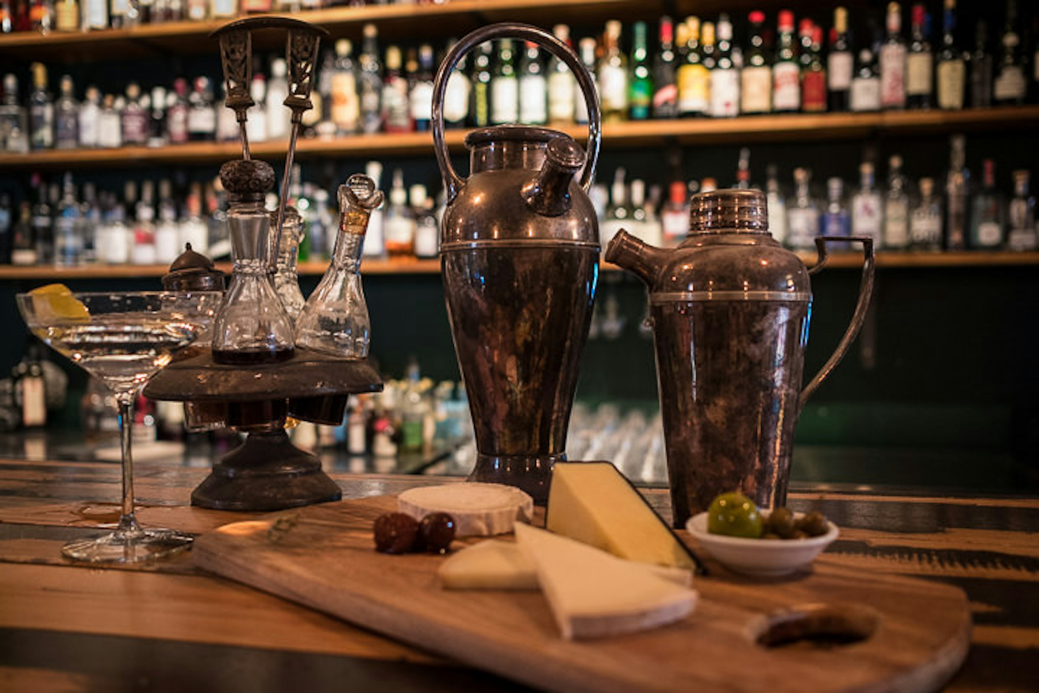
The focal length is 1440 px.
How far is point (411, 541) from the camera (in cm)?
84.2
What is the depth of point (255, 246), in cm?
96.8
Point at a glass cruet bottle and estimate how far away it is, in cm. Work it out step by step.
Pixel: (250, 275)
Edge pixels: (246, 161), (253, 365)
Span in pixels = sqrt((253 - 246)^2 + (365 - 161)^2) = 204 px
True span ≈ 13.8 cm
Distance from the camera = focal length * true span / span in pixels = 1440 * 13.8 / 204 = 97.4 cm
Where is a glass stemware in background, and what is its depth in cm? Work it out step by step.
Pixel: (124, 372)
Edge pixels: (115, 293), (130, 561)
Span in pixels = sqrt((130 - 115)^2 + (561 - 293)^2) = 268 px
True span ≈ 16.9 cm
Distance from the camera = focal length * true span / span in pixels = 1440 * 16.9 / 268 = 90.8 cm
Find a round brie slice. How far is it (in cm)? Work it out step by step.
Pixel: (471, 506)
Edge pixels: (397, 500), (533, 511)
Span in pixels = sqrt((533 - 397)^2 + (511 - 500)^2) = 136 px
True span ≈ 8.5 cm
Distance from the camera = focal length * true span / span in pixels = 1440 * 8.5 / 136 = 90.0 cm
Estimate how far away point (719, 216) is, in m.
0.953
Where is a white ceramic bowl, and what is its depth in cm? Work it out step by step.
Pixel: (759, 549)
Edge pixels: (689, 532), (818, 554)
Span in pixels = sqrt((818 - 689)^2 + (554 - 532)^2) = 131 px
True span ≈ 7.1 cm
Distance from the camera = focal length * true span / span in pixels = 1440 * 7.1 / 131 = 78.0 cm
